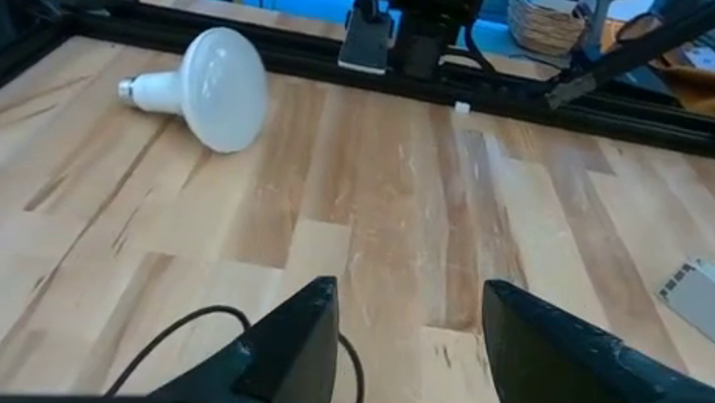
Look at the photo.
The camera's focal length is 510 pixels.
Operator: How far away from the viewer does the spot at pixel <69, 386> sit? Reply in plain English.
Robot: Somewhere near 23.9 cm.
Operator: what is distance of the spot at pixel <55, 8> to the camera
Reply in plain English.
Robot: 51.4 cm, roughly.
Operator: Depth to the spot at pixel <207, 55>, please. Reply in plain English.
Robot: Roughly 37.0 cm.
Operator: The spot at pixel <434, 167> from the spot at pixel <529, 175>, distance? Reply in plain English.
Robot: Estimated: 9.3 cm.
Operator: which is nearer, the spot at pixel <529, 175> or the spot at pixel <683, 367>
Reply in plain English.
Robot: The spot at pixel <683, 367> is nearer.
Operator: i need the depth for the spot at pixel <319, 136>
Reply in plain English.
Robot: Its depth is about 45.7 cm.
Operator: Find the distance between the spot at pixel <434, 167> and the camera. Reply in plain English.
Robot: Looks like 45.1 cm.
